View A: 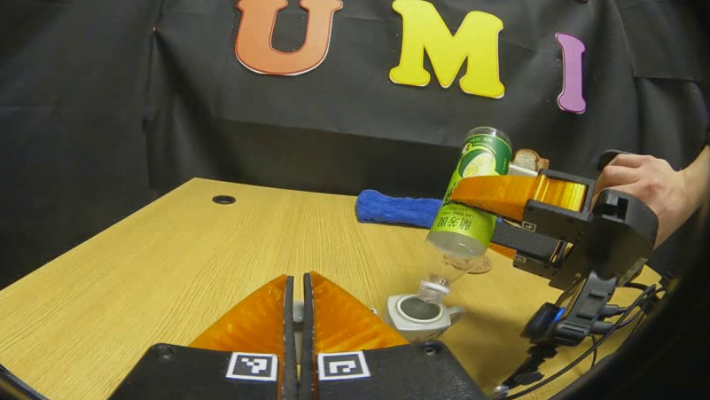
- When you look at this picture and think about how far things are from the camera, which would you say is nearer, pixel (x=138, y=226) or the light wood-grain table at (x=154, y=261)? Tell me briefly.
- Closer: the light wood-grain table at (x=154, y=261)
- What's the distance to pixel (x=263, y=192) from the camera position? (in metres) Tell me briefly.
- Pixel (x=263, y=192) sits about 0.687 meters away.
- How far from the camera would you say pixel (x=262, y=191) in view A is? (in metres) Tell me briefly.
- It's 0.695 meters away.
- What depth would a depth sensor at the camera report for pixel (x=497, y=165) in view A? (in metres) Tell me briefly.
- Looks like 0.215 meters.
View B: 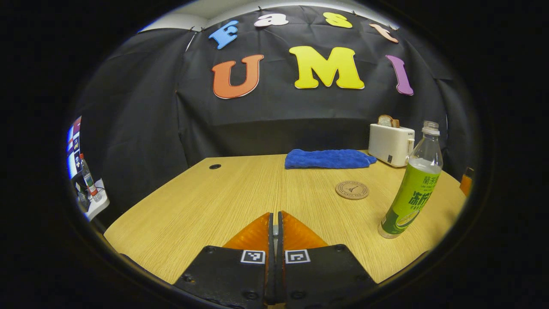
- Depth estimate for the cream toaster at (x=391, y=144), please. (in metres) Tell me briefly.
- Its depth is about 0.357 meters.
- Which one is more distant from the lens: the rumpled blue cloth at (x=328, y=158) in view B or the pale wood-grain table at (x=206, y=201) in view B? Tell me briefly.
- The rumpled blue cloth, by depth.
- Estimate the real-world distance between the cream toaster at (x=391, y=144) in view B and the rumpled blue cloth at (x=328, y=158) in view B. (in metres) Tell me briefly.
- Roughly 0.260 meters.
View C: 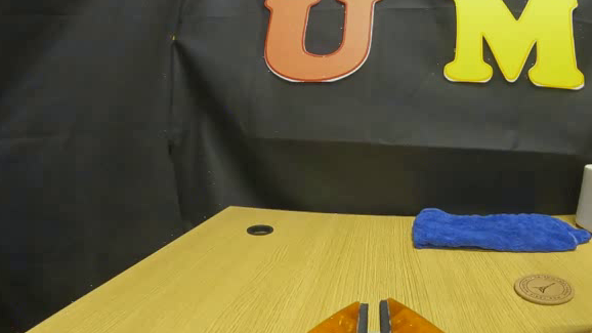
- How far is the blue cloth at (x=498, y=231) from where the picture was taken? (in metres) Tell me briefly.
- 0.508 meters from the camera.
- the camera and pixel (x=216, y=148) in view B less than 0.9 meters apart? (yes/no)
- Yes.
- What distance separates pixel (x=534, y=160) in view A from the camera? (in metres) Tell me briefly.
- The camera is 0.603 meters from pixel (x=534, y=160) in view A.
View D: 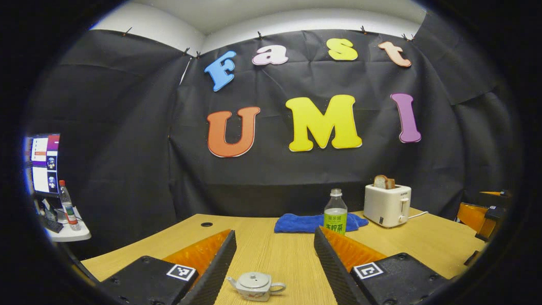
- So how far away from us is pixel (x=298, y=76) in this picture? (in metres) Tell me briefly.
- Maybe 0.795 meters.
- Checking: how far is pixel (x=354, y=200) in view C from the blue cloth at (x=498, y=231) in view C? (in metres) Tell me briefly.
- It's about 0.329 meters.
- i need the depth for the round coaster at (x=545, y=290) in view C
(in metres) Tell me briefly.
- Maybe 0.311 meters.
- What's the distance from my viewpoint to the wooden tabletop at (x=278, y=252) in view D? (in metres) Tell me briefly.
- It's roughly 0.382 meters from the lens.
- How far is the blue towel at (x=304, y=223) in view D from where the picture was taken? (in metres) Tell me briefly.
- Roughly 0.563 meters from the viewpoint.
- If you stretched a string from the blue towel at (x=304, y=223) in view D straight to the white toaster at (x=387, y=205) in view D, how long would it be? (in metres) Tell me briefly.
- About 0.317 meters apart.
